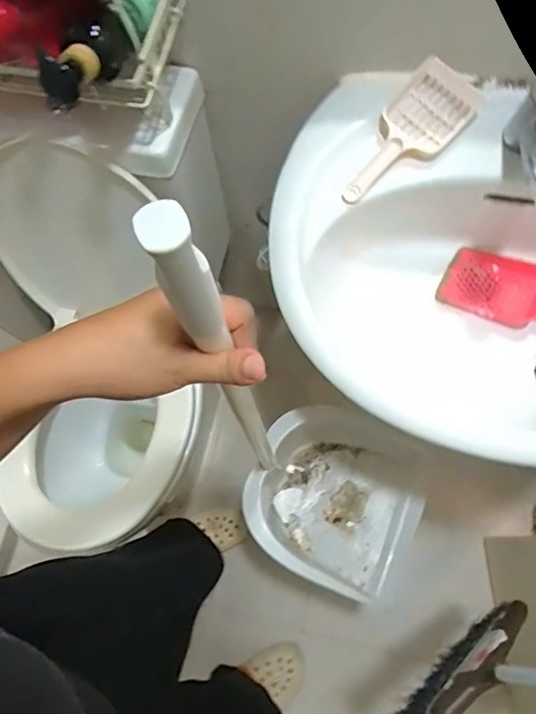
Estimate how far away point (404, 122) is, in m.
0.58
